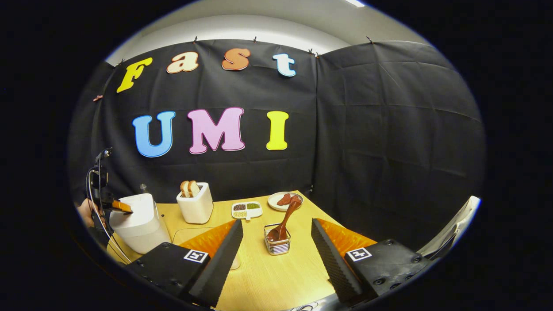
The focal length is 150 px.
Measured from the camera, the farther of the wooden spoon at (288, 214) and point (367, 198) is point (367, 198).
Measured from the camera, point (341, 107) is 96.3 cm away.
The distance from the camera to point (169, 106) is 65.1 cm.
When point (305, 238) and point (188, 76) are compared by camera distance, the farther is point (188, 76).
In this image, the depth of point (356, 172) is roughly 87.9 cm.
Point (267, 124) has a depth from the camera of 97.7 cm.
